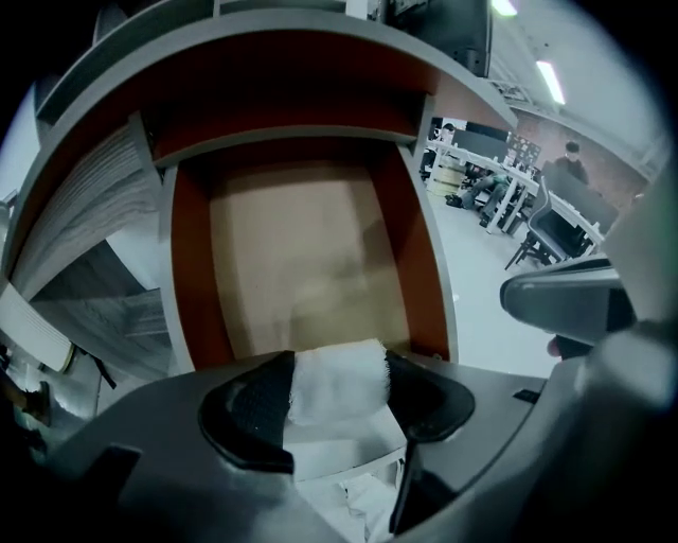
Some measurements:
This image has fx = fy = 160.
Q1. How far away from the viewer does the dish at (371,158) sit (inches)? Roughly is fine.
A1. I don't see the dish anywhere in the frame.

Q2. Give the depth of the spot at pixel (236,339) relative to the camera. Measure in inches. Roughly is fine.
A2. Around 5 inches.

Q3. How far is it from the desk drawer at (308,245) over to the spot at pixel (310,144) (inches)? Roughly is fine.
A3. Around 4 inches.

Q4. From the camera's point of view, which is nearer: the spot at pixel (469,228) or the spot at pixel (256,220)?
A4. The spot at pixel (256,220).

